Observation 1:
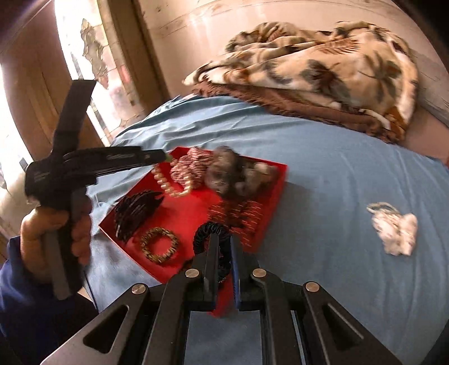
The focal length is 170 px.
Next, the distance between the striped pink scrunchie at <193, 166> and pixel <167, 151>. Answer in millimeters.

163

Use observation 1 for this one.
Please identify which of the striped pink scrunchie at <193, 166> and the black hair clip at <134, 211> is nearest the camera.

black hair clip

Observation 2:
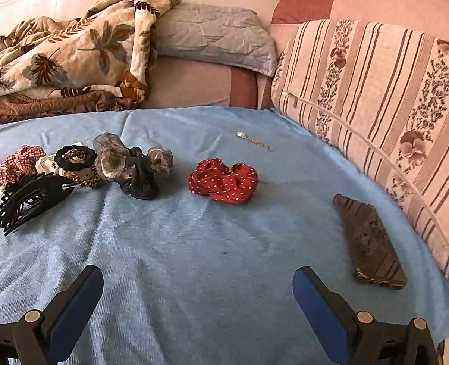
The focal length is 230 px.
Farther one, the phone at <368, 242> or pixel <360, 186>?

pixel <360, 186>

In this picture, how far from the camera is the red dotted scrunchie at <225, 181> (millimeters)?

248

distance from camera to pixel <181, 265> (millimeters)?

183

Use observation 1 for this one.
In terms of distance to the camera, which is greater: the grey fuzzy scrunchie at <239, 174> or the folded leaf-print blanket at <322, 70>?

folded leaf-print blanket

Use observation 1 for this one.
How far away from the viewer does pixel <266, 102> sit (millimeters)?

495

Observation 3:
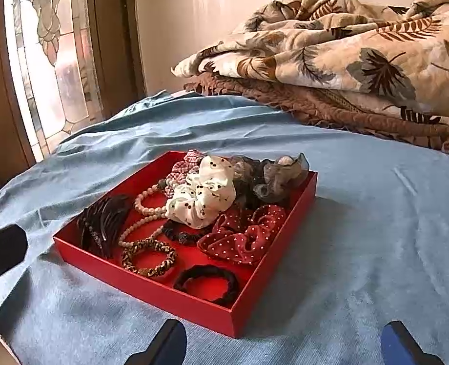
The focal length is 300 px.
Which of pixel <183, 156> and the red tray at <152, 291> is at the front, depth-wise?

red tray at <152, 291>

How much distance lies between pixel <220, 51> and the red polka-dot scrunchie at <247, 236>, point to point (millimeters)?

724

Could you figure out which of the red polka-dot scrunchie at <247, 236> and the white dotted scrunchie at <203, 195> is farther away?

white dotted scrunchie

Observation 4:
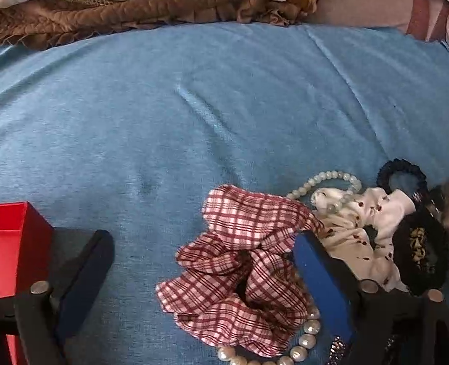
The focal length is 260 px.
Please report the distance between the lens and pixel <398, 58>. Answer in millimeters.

308

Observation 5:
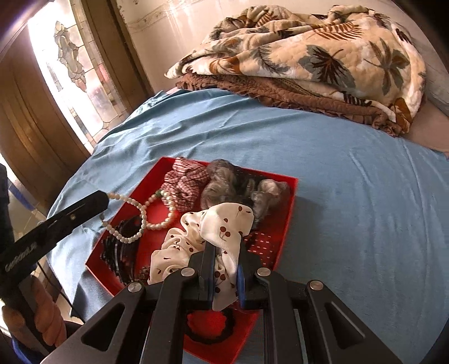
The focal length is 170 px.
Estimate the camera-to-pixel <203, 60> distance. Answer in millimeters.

465

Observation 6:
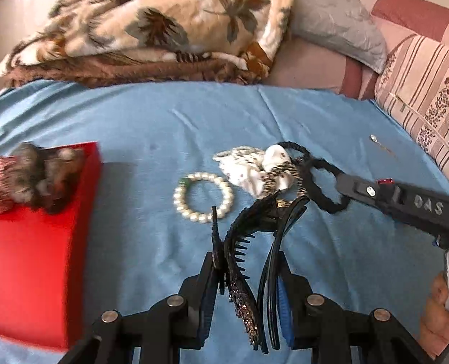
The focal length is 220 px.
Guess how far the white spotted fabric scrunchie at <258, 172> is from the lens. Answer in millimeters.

242

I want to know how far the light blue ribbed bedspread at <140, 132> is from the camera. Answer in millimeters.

321

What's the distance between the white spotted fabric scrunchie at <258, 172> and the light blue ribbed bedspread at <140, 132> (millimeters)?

199

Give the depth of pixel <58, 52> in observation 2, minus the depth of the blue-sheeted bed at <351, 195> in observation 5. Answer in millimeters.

196

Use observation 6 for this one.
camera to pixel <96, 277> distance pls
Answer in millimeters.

164

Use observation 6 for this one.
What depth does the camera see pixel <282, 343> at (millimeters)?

140

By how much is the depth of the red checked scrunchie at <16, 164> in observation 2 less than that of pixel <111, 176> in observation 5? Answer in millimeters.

158

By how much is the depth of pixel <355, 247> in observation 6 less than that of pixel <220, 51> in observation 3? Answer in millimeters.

614

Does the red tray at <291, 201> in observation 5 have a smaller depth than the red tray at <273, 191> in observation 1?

Yes

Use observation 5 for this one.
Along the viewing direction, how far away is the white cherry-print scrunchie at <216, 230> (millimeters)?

101

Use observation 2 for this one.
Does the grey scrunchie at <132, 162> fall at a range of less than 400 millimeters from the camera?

Yes

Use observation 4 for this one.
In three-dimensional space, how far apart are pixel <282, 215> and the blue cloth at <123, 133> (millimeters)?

143

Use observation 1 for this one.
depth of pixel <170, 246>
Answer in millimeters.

217

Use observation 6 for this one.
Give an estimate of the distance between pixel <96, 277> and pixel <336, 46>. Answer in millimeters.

719

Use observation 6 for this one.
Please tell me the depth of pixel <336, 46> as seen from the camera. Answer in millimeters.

486

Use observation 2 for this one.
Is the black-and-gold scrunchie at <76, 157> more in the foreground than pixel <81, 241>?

No

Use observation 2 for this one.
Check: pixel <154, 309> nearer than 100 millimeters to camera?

No

